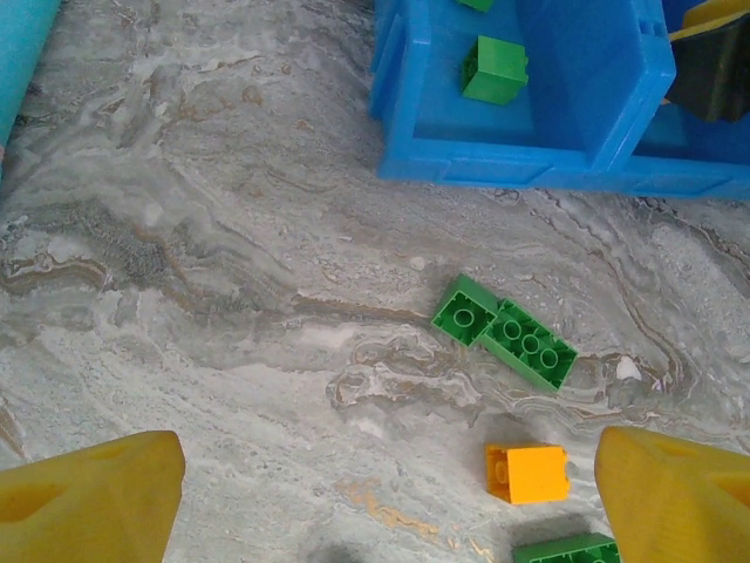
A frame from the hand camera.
To bring the orange lego at <527, 473> to the teal cylinder at <24, 46>, is the motion to the right or to the left in the image?
Answer: left
Does the orange lego at <527, 473> need to move down or up in the image so that it reaches the teal cylinder at <24, 46>?
Answer: up
